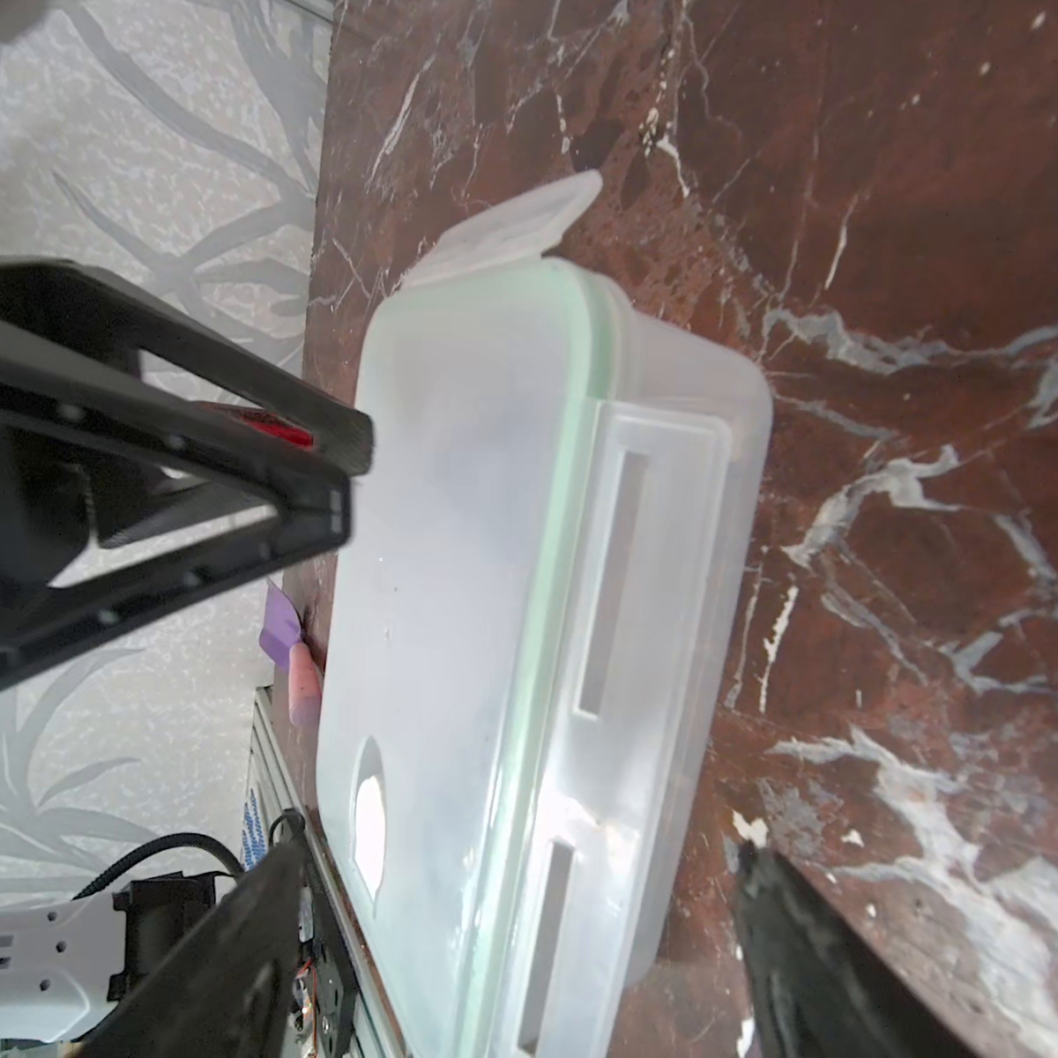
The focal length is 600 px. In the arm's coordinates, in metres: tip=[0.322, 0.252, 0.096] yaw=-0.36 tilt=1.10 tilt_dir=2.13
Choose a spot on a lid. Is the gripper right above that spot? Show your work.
Lid: at (485, 368)
Spot straight below the gripper: (834, 786)
Offset right in the image ≈ -0.038 m
Offset up in the image ≈ 0.093 m
Image right, in the arm's axes = (cos(yaw), sin(yaw)) = (cos(-0.36), sin(-0.36)) = (0.936, -0.352)
Image up, in the arm's axes = (-sin(yaw), cos(yaw)) = (0.352, 0.936)
Move = offset right × image right + offset up × image up = -0.038 × (0.936, -0.352) + 0.093 × (0.352, 0.936) = (-0.003, 0.100) m
New position = tip + move = (0.322, 0.252) + (-0.003, 0.100) = (0.319, 0.352) m
Distance to move = √((-0.003)² + 0.100²) = 0.100 m
Lined up (within 0.02 m)? 0.100 ≥ 0.02, so no
